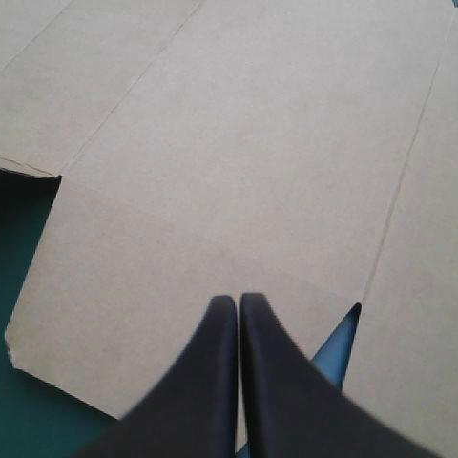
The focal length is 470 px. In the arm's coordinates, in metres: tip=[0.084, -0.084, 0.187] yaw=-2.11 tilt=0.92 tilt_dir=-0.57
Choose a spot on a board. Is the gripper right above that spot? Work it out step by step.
Board: at (247, 191)
Spot straight below the gripper: (231, 406)
Offset right in the picture: about 0.011 m
Offset up in the picture: about 0.112 m
Picture right, in the arm's axes = (cos(yaw), sin(yaw)) = (cos(-2.11), sin(-2.11)) = (-0.513, -0.858)
Picture up, in the arm's axes = (-sin(yaw), cos(yaw)) = (0.858, -0.513)
Move = offset right * picture right + offset up * picture up = 0.011 * (-0.513, -0.858) + 0.112 * (0.858, -0.513) = (0.090, -0.067) m
New position = tip + move = (0.084, -0.084) + (0.090, -0.067) = (0.174, -0.151) m
Length of the move = sqrt(0.090^2 + (-0.067)^2) = 0.112 m
Lined up (within 0.02 m)? 0.112 >= 0.02, so no
